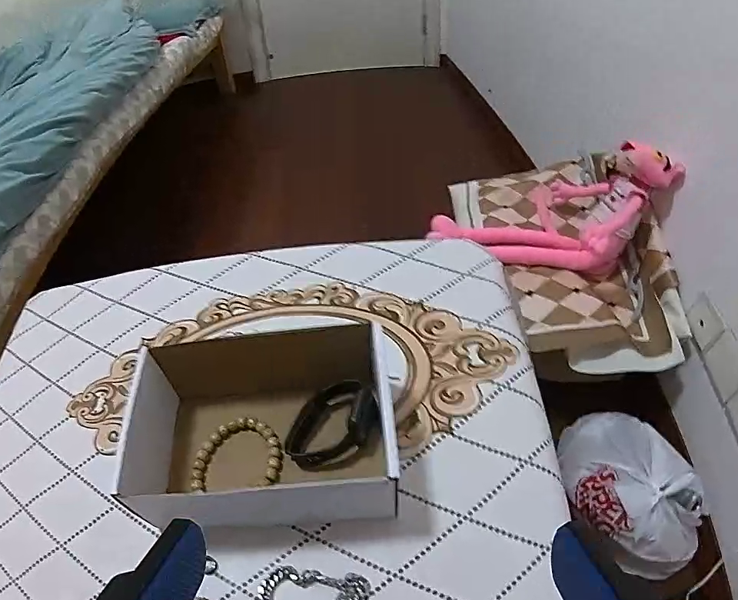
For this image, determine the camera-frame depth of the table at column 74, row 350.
43.3 centimetres
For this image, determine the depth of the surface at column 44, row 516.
30.3 centimetres
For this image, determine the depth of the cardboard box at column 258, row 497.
25.5 centimetres
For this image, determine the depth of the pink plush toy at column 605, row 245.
66.7 centimetres
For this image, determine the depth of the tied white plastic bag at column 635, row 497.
53.6 centimetres
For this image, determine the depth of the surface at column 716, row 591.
50.6 centimetres
